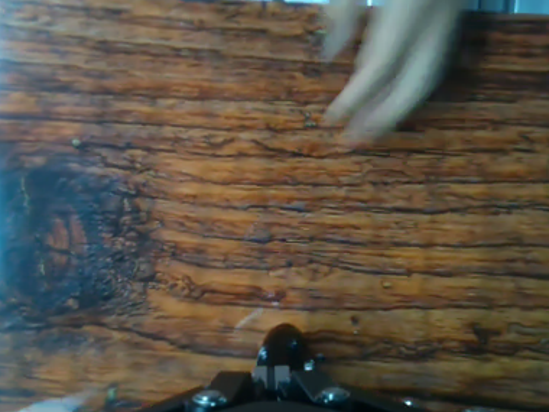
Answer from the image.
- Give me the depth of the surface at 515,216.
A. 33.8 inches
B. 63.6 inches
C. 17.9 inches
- C
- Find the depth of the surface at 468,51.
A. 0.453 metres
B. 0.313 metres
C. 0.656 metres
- A
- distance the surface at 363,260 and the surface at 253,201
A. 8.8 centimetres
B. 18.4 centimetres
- A
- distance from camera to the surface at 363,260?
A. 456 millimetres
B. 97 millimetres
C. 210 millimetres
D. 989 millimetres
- A
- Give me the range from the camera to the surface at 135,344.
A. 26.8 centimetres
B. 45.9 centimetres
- B
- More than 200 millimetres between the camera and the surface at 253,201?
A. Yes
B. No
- A
